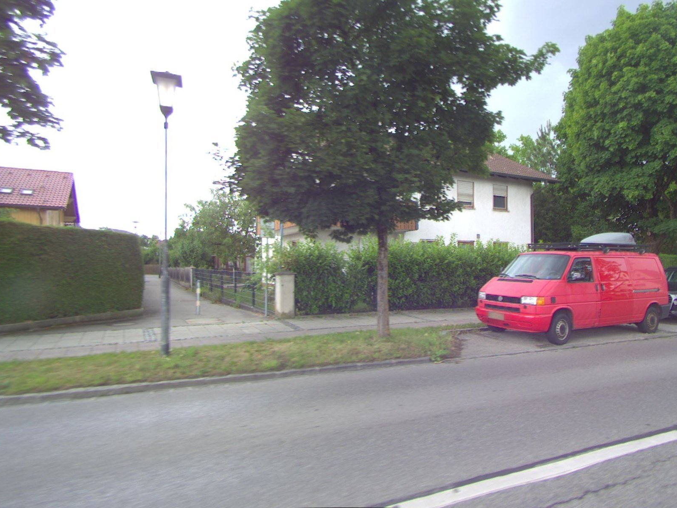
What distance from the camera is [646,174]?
60.1ft

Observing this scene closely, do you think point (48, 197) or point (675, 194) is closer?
point (675, 194)

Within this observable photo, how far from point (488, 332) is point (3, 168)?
33.2 metres

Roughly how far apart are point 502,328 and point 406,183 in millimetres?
4709

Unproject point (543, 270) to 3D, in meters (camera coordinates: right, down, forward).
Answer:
(5.00, 0.40, 10.02)

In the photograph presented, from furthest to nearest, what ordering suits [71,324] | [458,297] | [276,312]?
[458,297]
[276,312]
[71,324]

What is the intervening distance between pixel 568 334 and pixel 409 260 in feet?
16.2

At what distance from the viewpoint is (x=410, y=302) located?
509 inches

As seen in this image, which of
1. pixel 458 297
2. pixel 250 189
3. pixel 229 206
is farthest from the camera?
pixel 229 206

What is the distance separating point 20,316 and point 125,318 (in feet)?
6.61

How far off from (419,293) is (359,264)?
2326 millimetres

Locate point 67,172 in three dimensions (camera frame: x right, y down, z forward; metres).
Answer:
(-19.35, -5.59, 30.37)

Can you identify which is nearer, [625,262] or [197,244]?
[625,262]

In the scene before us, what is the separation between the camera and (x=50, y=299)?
375 inches

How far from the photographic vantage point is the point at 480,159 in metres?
7.96

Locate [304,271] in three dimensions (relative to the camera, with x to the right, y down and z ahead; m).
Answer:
(-0.90, 0.44, 11.19)

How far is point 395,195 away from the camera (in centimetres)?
702

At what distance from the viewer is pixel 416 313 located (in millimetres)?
11524

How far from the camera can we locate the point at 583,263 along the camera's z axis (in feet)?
29.9

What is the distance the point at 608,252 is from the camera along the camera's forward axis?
369 inches

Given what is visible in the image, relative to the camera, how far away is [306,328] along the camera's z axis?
9.05 m

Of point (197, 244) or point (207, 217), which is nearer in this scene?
point (197, 244)

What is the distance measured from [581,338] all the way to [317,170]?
6.57 m
